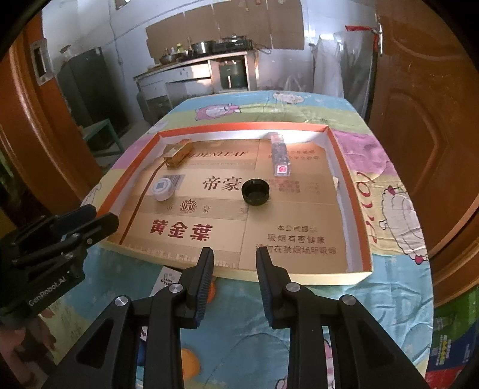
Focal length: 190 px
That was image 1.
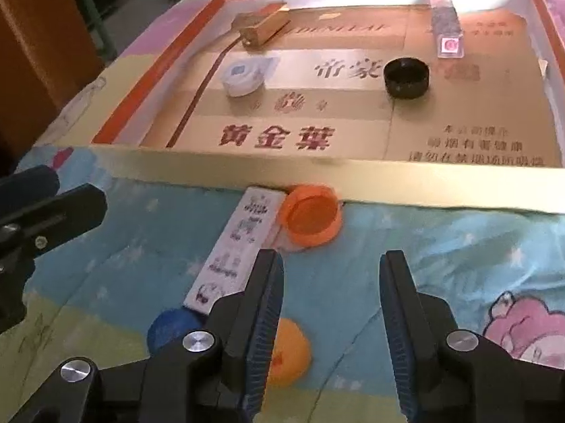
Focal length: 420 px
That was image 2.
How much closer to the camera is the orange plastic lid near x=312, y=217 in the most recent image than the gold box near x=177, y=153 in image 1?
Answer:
5.6 cm
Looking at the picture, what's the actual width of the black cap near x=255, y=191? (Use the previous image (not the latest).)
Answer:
3.0 cm
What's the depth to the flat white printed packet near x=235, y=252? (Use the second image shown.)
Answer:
19.6 cm
